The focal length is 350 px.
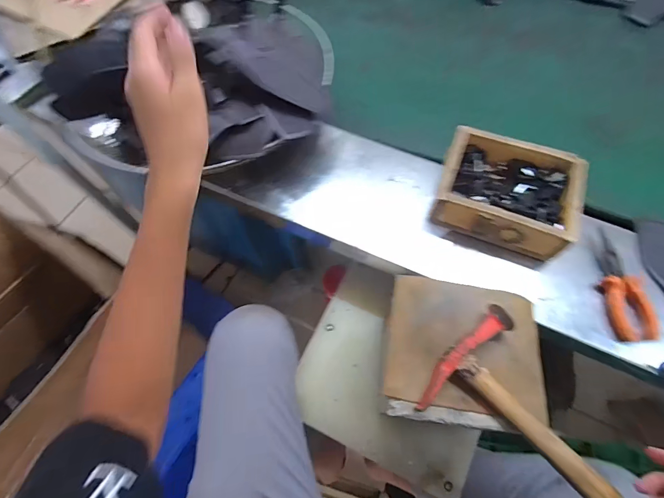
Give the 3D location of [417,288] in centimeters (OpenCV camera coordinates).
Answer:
(10.9, 5.0, 44.4)

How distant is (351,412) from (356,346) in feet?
0.315

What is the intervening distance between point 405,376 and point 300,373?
0.675ft

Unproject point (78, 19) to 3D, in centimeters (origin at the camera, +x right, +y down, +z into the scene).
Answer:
(-44.4, -40.3, 61.2)

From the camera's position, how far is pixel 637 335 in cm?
44.0

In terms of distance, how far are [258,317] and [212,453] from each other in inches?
6.61

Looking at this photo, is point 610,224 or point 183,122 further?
point 610,224

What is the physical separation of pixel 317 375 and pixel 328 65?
50.5 cm

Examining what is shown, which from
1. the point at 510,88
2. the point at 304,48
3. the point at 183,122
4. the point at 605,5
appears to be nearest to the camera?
the point at 183,122

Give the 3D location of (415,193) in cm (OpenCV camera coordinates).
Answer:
(13.6, -9.1, 56.9)

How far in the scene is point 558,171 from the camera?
0.501m

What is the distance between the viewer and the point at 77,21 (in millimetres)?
606

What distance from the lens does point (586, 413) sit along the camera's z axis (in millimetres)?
1180

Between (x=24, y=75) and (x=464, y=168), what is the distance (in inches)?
32.03

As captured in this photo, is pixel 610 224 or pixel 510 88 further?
pixel 510 88

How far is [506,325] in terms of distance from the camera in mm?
392

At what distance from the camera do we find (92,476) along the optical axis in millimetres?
237

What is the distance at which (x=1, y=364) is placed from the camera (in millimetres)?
790

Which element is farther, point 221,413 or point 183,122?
point 221,413

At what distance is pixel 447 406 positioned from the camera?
386mm

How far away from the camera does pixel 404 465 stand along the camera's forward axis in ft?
1.622

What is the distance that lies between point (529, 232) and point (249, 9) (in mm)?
578

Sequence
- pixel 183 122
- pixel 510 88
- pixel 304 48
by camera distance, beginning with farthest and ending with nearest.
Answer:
pixel 510 88 > pixel 304 48 > pixel 183 122
